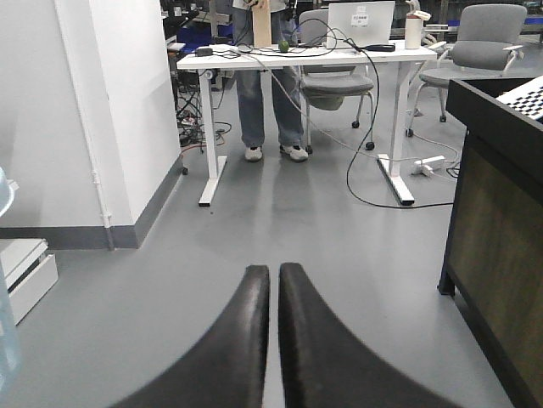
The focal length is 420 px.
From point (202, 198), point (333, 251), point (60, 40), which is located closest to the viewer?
point (60, 40)

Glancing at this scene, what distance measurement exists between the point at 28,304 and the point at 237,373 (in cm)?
175.1

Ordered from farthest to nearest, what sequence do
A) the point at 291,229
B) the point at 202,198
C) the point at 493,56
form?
the point at 493,56 > the point at 202,198 > the point at 291,229

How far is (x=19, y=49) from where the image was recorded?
5.096 feet

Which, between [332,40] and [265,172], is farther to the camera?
[265,172]

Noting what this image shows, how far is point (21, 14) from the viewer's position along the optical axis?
1.50m

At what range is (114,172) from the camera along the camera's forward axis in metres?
1.77

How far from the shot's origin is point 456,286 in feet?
4.70

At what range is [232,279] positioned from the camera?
1.67 m

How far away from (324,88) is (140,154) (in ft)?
4.59

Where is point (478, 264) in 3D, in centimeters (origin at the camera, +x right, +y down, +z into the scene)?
(62.4, 22.1, 126.1)

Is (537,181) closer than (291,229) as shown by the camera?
Yes

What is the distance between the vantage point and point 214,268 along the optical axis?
174.1 cm

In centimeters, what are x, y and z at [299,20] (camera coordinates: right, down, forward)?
(16.3, -91.2, 226.8)

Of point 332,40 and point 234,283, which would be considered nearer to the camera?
point 234,283

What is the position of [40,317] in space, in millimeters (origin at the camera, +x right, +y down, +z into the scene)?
(-814, 451, 1510)

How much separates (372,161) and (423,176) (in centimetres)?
36.5

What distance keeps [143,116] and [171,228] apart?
0.55 metres

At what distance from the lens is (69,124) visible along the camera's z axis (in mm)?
1675

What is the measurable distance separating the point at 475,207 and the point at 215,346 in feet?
4.43

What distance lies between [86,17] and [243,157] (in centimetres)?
150.3

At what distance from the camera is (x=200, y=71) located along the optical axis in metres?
2.17

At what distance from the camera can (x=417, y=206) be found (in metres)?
2.18
